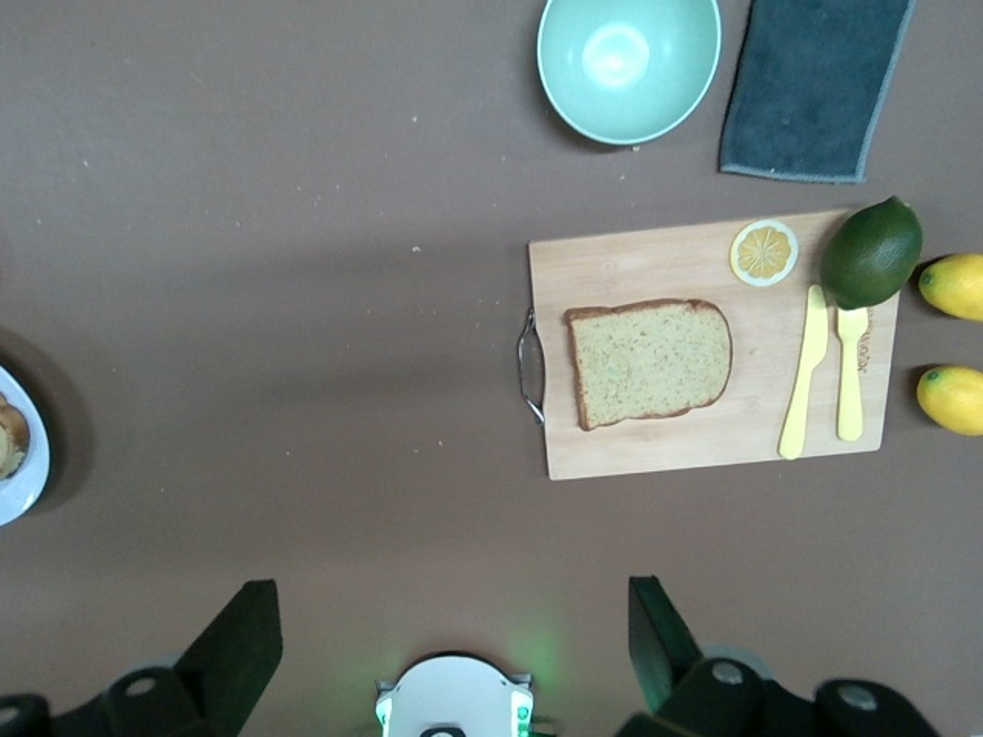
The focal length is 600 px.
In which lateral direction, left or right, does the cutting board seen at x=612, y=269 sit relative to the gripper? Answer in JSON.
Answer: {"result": "right"}
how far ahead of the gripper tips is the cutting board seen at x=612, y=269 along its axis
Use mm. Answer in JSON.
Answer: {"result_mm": 382}
